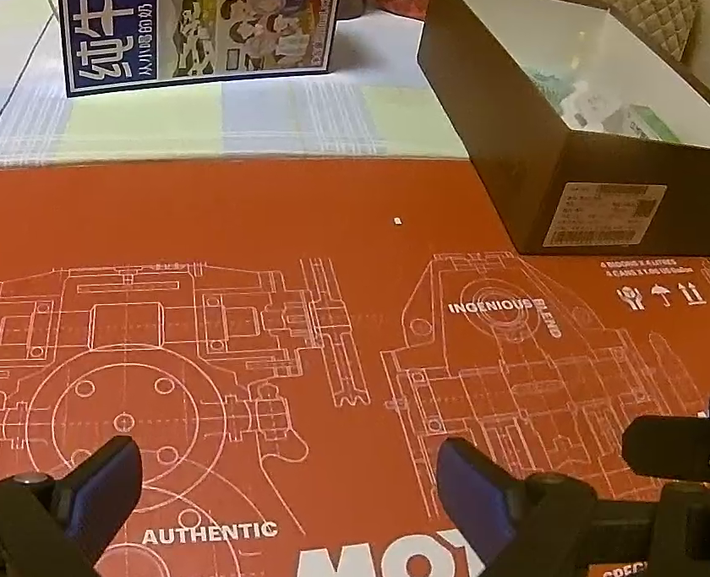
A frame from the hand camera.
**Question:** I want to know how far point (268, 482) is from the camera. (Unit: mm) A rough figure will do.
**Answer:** About 320 millimeters.

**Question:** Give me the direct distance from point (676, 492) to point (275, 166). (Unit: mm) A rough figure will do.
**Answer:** About 473 millimeters.

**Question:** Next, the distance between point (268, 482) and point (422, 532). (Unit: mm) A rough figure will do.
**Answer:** About 86 millimeters.

